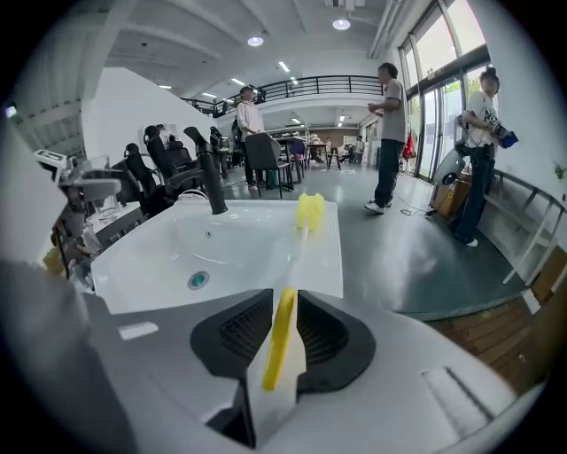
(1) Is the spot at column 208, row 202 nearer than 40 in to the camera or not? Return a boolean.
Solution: True
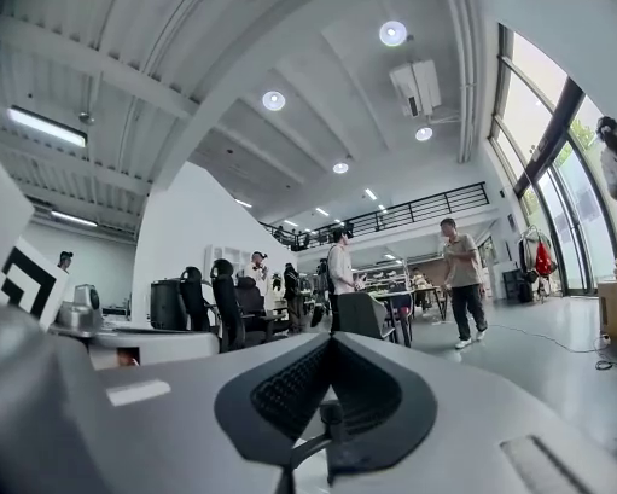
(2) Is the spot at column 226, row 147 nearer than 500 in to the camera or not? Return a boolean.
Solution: True
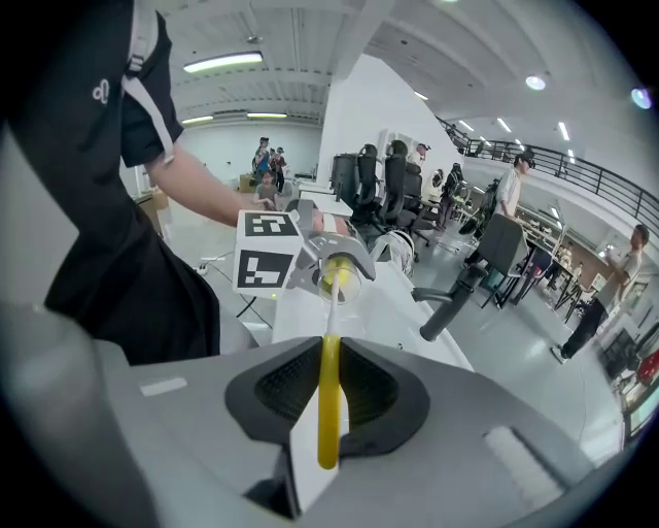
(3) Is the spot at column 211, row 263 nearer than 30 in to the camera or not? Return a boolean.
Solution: False
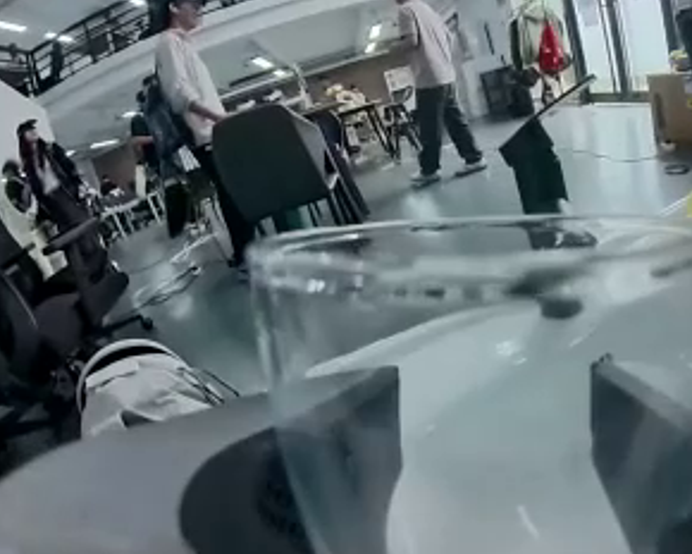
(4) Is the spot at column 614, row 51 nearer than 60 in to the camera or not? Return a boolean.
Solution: False
